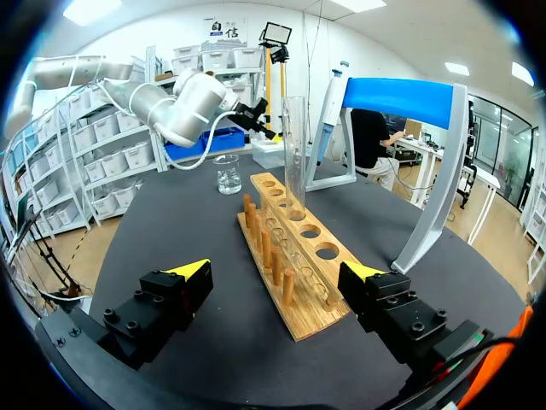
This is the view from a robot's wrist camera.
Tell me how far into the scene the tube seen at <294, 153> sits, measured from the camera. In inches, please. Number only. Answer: 6.3
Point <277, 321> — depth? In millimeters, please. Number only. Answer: 167
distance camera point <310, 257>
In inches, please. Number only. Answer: 5.8
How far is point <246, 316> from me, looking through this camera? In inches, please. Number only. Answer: 6.8
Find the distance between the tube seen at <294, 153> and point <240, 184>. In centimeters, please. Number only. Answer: 30.1
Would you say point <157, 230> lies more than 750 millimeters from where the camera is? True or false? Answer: False.
